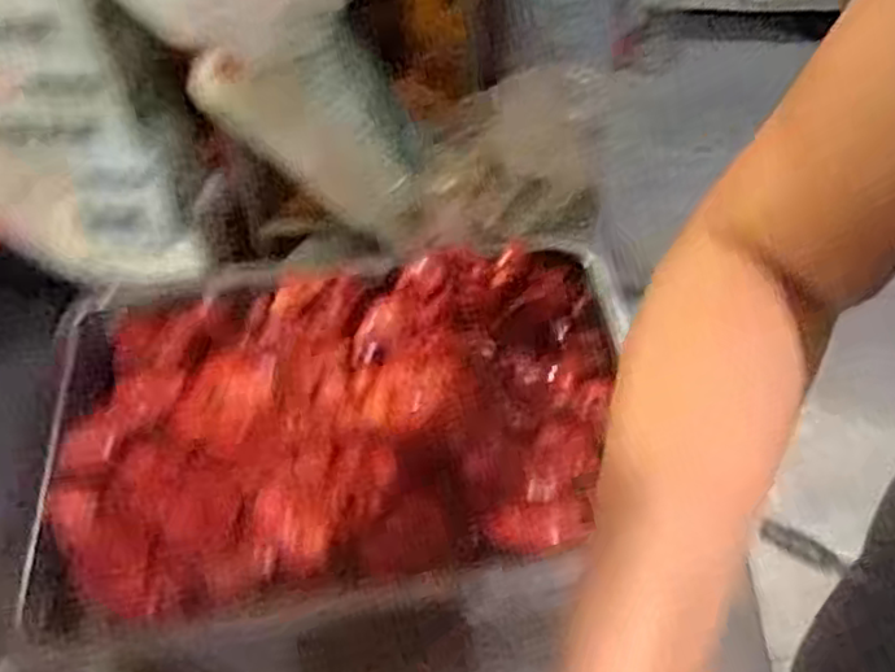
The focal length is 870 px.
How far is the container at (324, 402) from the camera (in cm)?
54.3
